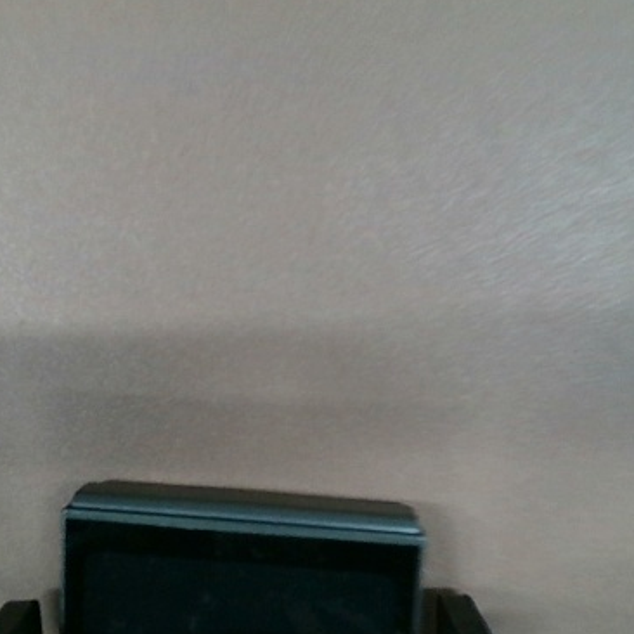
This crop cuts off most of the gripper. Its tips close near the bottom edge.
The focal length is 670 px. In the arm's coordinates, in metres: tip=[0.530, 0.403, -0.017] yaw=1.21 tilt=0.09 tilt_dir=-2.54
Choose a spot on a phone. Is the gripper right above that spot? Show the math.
Phone: pixel (239, 633)
Spot straight below the gripper: (240, 610)
Offset right in the picture ~ 0.004 m
Offset up in the picture ~ 0.009 m (measured in the arm's xy plane; from this camera angle, the point appears below the landing spot)
Picture right, in the arm's axes = (cos(yaw), sin(yaw)) = (cos(1.21), sin(1.21)) = (0.353, 0.936)
Picture up, in the arm's axes = (-sin(yaw), cos(yaw)) = (-0.936, 0.353)
Move = offset right * picture right + offset up * picture up = 0.004 * (0.353, 0.936) + 0.009 * (-0.936, 0.353) = (-0.007, 0.007) m
Target = tip + move = (0.530, 0.403) + (-0.007, 0.007) = (0.523, 0.410) m
Length of the move = sqrt((-0.007)**2 + 0.007**2) = 0.010 m
Lined up (within 0.02 m)? 0.010 < 0.02, so yes
